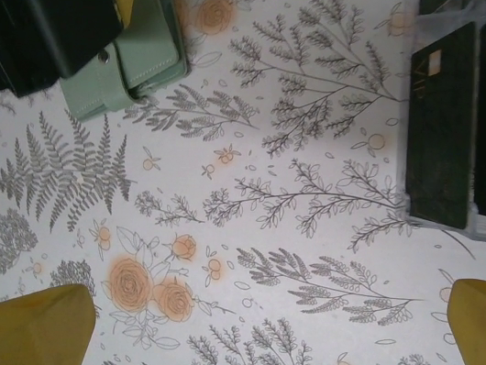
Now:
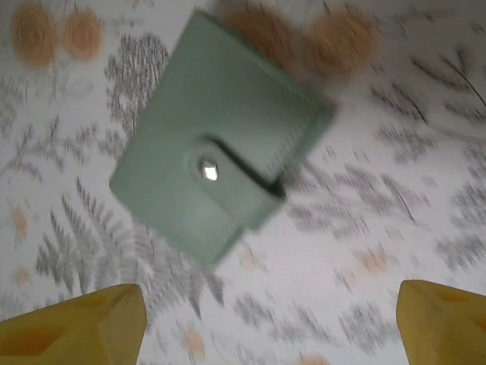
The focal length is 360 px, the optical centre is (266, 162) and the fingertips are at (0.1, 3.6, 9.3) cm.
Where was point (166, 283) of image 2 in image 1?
[90, 189]
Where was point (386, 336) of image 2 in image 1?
[231, 212]
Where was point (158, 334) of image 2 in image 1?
[78, 232]
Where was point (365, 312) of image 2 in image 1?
[219, 196]
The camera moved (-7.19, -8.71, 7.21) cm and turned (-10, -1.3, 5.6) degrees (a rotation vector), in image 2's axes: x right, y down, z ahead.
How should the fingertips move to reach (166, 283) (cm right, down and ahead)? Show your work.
In image 1: (90, 189)
Lens distortion: small
Without the rotation = (90, 189) rotated by (10, 1.3, -5.6) degrees = (101, 143)
Parallax in y = 143 - 283 = -140 px
Pixels from centre = 143 - 162 = -19 px
Depth = (focal length * move down - pixels from centre * move ahead) / parallax = (360 * (-8.71) - (-19) * 7.21) / (-140) = (-3135.6 - (-136.99)) / (-140) = -2998.61 / (-140) = 21.4 cm
Right of the camera = (x - centre x) * depth / focal length = (166 - 266) * 21.4 / 360 = -5.9 cm
Down from the camera = (y - centre y) * depth / focal length = (283 - 162) * 21.4 / 360 = 7.2 cm
Offset = (right, down, depth) - fingertips = (-5.9, 7.2, 21.4) - (0.1, 3.6, 9.3) = (-6.0, 3.6, 12.1) cm
Is that point where the fingertips would close? no
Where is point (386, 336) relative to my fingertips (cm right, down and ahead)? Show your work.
In image 1: (231, 212)
Lens distortion: small
Without the rotation = (231, 212) rotated by (10, 1.3, -5.6) degrees = (241, 152)
Parallax in y = 152 - 336 = -184 px
Pixels from centre = 152 - 162 = -10 px
Depth = (focal length * move down - pixels from centre * move ahead) / parallax = (360 * (-8.71) - (-10) * 7.21) / (-184) = (-3135.6 - (-72.1)) / (-184) = -3063.5 / (-184) = 16.6 cm
Right of the camera = (x - centre x) * depth / focal length = (386 - 266) * 16.6 / 360 = 5.5 cm
Down from the camera = (y - centre y) * depth / focal length = (336 - 162) * 16.6 / 360 = 8.0 cm
Offset = (right, down, depth) - fingertips = (5.5, 8.0, 16.6) - (0.1, 3.6, 9.3) = (5.4, 4.4, 7.3) cm
Is that point where the fingertips would close? no
